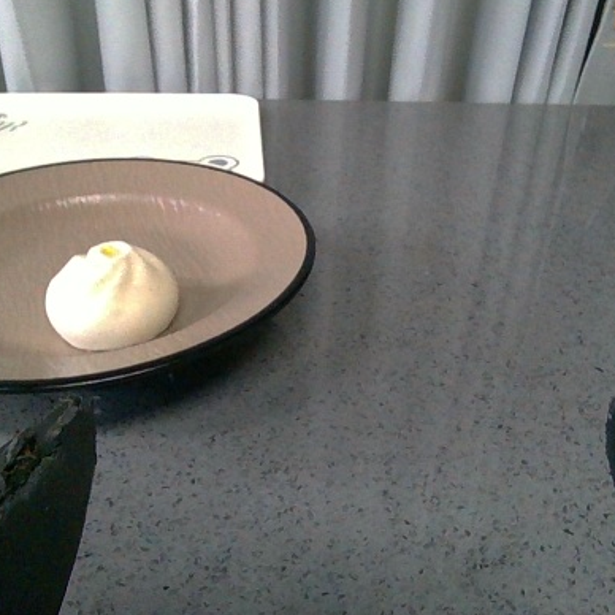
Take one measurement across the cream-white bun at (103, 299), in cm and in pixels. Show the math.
Real size ≈ 5.6 cm
Edges: (50, 320), (173, 274)
Size in the image = √((173 − 50)² + (320 − 274)²) = 131 px
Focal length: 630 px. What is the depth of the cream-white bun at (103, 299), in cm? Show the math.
Distance = focal length × real size ÷ size in the image = 630 × 5.6 ÷ 131 = 26.9 cm
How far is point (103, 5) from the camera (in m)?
0.665
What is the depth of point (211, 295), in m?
0.308
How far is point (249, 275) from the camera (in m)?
0.304
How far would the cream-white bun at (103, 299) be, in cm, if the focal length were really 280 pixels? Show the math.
Distance = focal length × real size ÷ size in the image = 280 × 5.6 ÷ 131 = 12.0 cm
